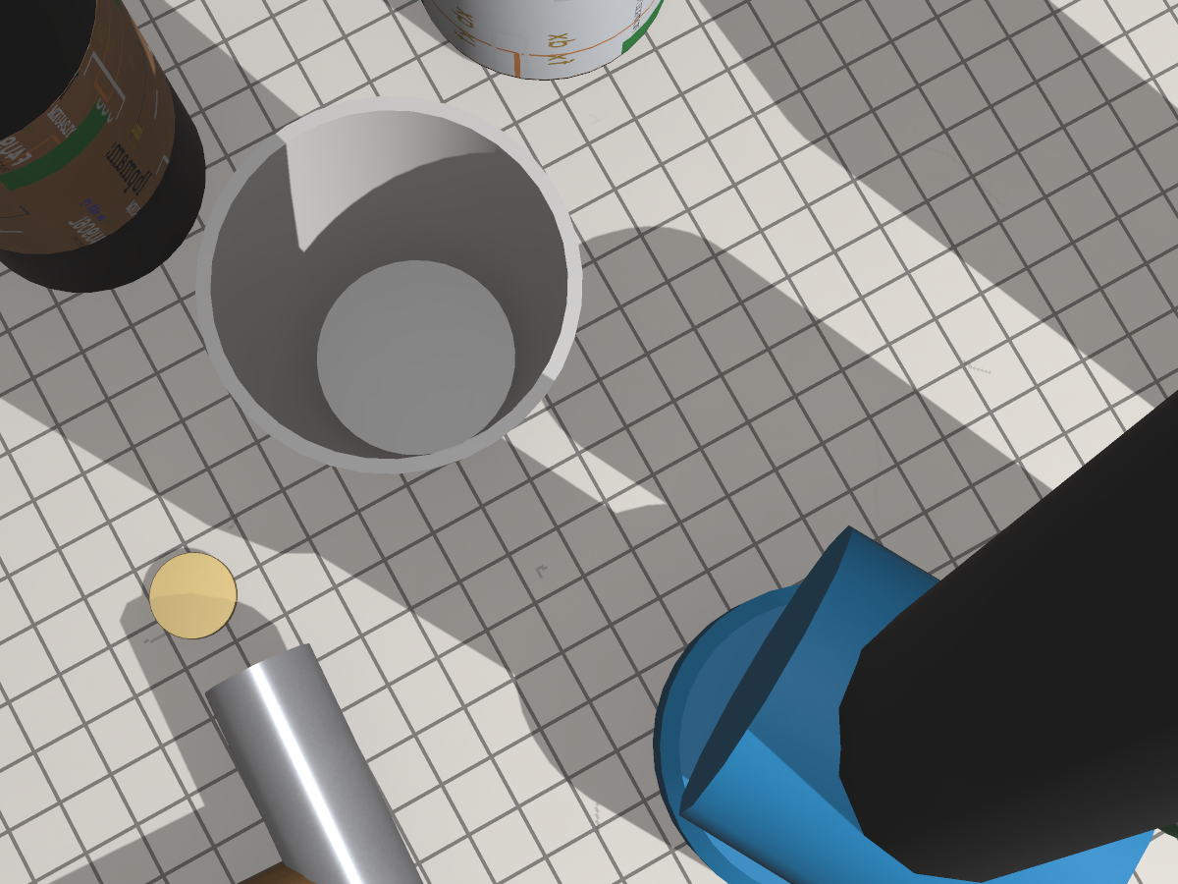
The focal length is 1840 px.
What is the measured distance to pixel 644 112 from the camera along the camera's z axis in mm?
466

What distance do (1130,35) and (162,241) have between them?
25.0 centimetres

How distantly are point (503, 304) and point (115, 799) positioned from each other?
0.151 metres

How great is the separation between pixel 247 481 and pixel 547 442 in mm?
74

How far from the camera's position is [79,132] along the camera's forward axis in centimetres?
36.2

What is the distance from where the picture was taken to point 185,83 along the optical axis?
1.521ft

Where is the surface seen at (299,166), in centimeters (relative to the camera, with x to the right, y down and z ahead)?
(-6.1, -5.8, 38.6)

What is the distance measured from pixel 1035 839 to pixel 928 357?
0.229 meters

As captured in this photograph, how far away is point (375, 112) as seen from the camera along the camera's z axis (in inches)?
14.83

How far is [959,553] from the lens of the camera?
45.2 centimetres

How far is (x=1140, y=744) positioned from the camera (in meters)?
0.198

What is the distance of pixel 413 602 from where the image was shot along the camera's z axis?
447mm

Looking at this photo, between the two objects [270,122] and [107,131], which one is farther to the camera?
[270,122]

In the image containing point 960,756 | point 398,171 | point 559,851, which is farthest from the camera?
point 559,851

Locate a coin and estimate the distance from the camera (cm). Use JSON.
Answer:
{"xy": [192, 595], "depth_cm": 44.4}

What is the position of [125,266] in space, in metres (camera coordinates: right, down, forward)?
(-0.112, -0.042, 0.443)

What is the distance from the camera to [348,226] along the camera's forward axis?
0.425 meters

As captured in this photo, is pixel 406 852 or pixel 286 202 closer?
pixel 286 202
